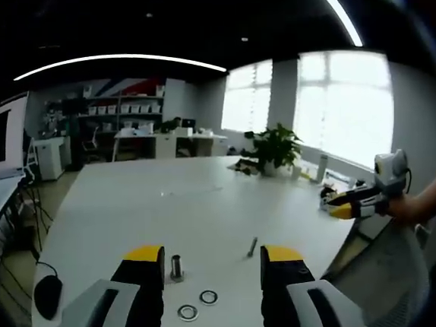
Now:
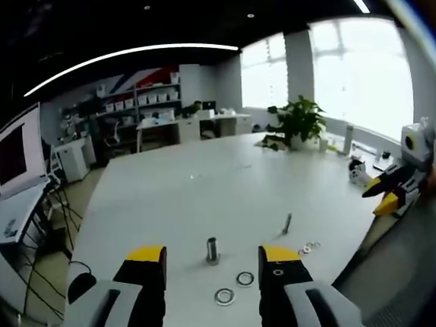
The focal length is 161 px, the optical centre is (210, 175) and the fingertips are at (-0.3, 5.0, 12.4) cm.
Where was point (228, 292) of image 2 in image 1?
[191, 308]
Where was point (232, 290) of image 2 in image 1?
[195, 307]
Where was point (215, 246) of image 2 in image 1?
[179, 264]
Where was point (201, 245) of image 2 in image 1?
[166, 261]
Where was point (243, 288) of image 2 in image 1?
[206, 306]
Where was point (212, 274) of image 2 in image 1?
[175, 291]
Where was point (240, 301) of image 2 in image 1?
[203, 318]
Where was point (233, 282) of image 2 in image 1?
[196, 300]
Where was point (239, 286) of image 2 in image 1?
[202, 303]
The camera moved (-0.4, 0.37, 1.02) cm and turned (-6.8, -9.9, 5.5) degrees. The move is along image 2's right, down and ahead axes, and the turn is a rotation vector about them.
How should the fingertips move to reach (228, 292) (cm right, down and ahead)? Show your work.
Match in image 1: (191, 308)
Lens distortion: too large to triangulate
Depth by eye: about 23.4 cm
Right of the camera: about 3.2 cm
Down from the camera: about 21.0 cm
Offset = (right, down, depth) - fingertips = (3.2, 21.0, 23.4) - (-0.3, 5.0, 12.4) = (3.5, 16.0, 11.0) cm
Between the fingers? no
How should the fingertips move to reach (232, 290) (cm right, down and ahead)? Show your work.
Match in image 1: (195, 307)
Lens distortion: too large to triangulate
Depth by eye: about 23.7 cm
Right of the camera: about 3.9 cm
Down from the camera: about 20.7 cm
Offset = (right, down, depth) - fingertips = (3.9, 20.7, 23.7) - (-0.3, 5.0, 12.4) = (4.2, 15.7, 11.3) cm
Between the fingers? no
